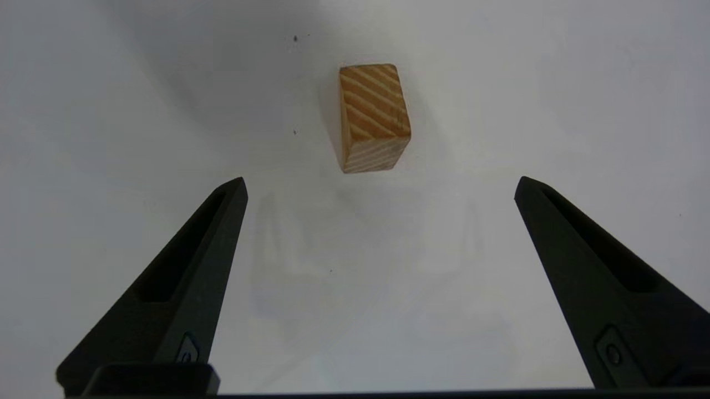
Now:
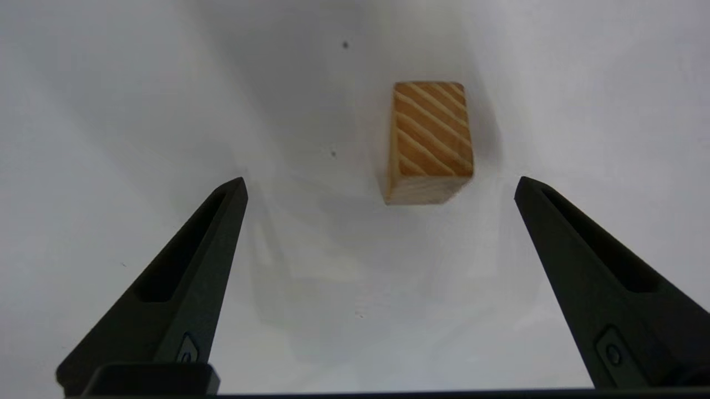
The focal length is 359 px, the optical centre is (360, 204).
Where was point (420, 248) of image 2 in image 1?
[377, 209]
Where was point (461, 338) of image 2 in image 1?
[423, 288]
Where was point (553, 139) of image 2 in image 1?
[473, 105]
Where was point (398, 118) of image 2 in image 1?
[346, 96]
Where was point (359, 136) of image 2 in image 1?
[315, 115]
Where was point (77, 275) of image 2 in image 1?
[68, 269]
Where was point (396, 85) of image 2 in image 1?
[341, 70]
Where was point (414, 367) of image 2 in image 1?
[386, 321]
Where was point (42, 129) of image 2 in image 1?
[29, 132]
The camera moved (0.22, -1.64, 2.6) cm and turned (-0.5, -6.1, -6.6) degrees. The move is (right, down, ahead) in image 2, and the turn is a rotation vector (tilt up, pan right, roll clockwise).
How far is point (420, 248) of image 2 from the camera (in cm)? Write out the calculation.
Match in image 1: (377, 209)
Lens distortion: small
Without the rotation = (377, 209) rotated by (0.5, 6.1, 6.6) degrees = (415, 210)
Disparity in y = 210 − 248 = -38 px
Pixels from centre = 210 − 204 = 6 px
Depth = (focal length × move down − pixels from centre × move ahead) / disparity = (359 × (-1.64) − 6 × 2.6) / (-38) = (-588.76 − 15.6) / (-38) = -604.36 / (-38) = 15.9 cm
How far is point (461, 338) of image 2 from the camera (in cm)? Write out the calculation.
Match in image 1: (423, 288)
Lens distortion: small
Without the rotation = (423, 288) rotated by (0.5, 6.1, 6.6) degrees = (453, 296)
Disparity in y = 296 − 338 = -42 px
Pixels from centre = 296 − 204 = 92 px
Depth = (focal length × move down − pixels from centre × move ahead) / disparity = (359 × (-1.64) − 92 × 2.6) / (-42) = (-588.76 − 239.2) / (-42) = -827.96 / (-42) = 19.7 cm
